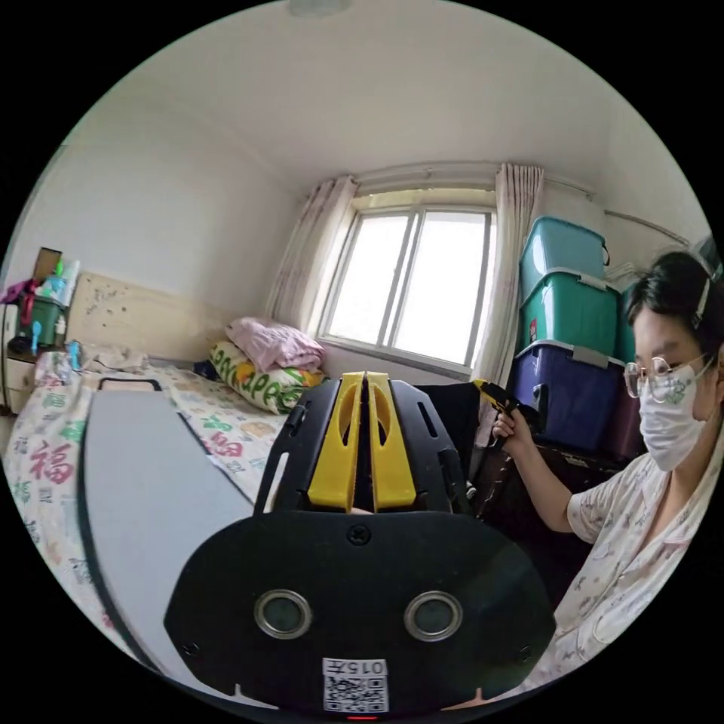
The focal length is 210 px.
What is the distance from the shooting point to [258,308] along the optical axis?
112.39 inches

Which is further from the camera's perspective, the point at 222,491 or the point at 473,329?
the point at 473,329

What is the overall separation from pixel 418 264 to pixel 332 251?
112.0cm

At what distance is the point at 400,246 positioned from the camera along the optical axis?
2.380 metres

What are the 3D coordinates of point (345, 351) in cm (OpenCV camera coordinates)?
(-20.3, -19.2, 223.7)

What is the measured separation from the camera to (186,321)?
201.1cm

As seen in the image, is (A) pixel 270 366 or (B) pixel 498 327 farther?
(A) pixel 270 366

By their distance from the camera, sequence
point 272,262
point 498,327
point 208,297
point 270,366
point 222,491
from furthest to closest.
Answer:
point 272,262 → point 208,297 → point 270,366 → point 498,327 → point 222,491

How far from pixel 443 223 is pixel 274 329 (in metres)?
2.356

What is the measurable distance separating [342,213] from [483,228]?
1822 millimetres

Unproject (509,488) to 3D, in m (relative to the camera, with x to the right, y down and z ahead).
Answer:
(0.619, 0.504, 0.695)

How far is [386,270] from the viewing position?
2433 millimetres

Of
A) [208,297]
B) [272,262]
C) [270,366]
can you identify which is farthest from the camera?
[272,262]

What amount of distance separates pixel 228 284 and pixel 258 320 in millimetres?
865

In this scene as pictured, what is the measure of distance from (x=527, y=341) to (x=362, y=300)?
6.275ft

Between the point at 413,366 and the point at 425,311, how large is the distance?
69.9 cm

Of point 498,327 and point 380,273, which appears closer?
point 498,327

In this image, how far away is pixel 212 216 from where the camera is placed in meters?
1.865

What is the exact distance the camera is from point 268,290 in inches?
114.25

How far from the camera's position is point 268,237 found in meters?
2.632

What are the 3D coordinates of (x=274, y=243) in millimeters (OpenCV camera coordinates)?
(-1367, -1935, 2749)

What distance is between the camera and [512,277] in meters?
1.373

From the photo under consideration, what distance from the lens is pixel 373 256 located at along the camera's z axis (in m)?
2.538
